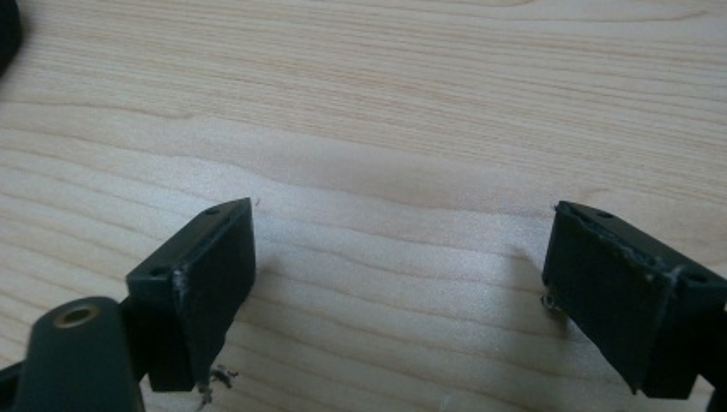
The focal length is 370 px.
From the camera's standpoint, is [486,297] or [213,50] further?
[213,50]

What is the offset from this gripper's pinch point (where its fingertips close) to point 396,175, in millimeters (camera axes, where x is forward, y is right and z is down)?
(5, 2, -16)

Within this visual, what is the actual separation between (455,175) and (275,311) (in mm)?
67

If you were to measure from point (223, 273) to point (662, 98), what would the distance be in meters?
0.16

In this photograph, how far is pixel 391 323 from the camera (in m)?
0.10

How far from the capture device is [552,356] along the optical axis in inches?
3.63

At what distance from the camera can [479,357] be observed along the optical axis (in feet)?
0.30

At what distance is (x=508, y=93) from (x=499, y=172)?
0.115ft

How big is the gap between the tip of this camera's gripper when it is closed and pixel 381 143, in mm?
29

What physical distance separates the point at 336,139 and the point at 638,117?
0.343 feet

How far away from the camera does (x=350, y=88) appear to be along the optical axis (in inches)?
5.31

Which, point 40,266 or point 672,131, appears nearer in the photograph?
point 40,266

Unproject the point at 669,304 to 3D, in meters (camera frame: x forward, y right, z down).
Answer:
(0.058, 0.048, 0.016)

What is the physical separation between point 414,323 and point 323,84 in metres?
0.09

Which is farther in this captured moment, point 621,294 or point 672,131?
point 672,131

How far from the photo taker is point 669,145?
0.12m

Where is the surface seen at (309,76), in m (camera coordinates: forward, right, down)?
(0.138, -0.020, -0.048)

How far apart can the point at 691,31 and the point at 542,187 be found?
0.10 m

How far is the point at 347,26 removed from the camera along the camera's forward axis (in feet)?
0.50

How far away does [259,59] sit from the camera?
0.467 feet

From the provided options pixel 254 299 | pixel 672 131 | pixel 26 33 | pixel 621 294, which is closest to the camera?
pixel 621 294

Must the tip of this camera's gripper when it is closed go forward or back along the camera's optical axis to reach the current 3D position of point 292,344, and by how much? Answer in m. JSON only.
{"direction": "back", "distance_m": 0.018}

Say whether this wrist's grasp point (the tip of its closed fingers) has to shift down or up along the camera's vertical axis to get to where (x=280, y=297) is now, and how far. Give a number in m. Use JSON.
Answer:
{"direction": "down", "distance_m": 0.018}

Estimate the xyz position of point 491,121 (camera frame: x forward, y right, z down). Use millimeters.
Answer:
(128, 44, -29)

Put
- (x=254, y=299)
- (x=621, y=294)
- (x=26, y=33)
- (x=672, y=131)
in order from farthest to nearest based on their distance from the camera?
(x=26, y=33)
(x=672, y=131)
(x=254, y=299)
(x=621, y=294)

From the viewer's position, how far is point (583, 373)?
0.296ft

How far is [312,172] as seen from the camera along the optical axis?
0.12 m
